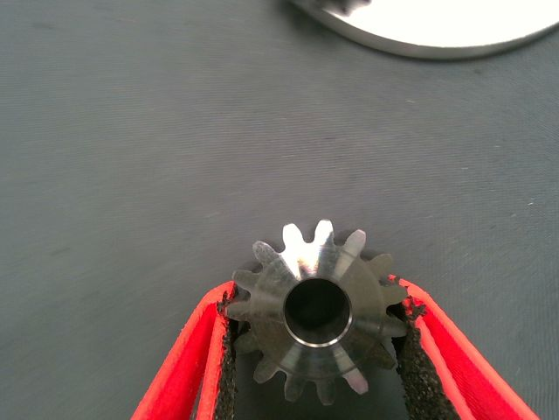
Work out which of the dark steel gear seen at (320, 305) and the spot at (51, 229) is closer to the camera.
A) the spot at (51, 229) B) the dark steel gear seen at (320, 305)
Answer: B
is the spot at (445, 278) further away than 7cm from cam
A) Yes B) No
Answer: A
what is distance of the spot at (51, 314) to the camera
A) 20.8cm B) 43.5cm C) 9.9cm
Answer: C
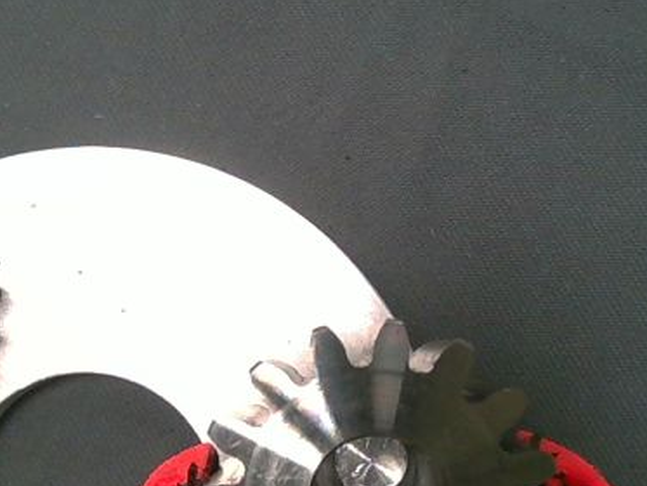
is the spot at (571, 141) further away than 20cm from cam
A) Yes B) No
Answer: B
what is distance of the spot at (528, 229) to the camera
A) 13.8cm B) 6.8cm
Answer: A
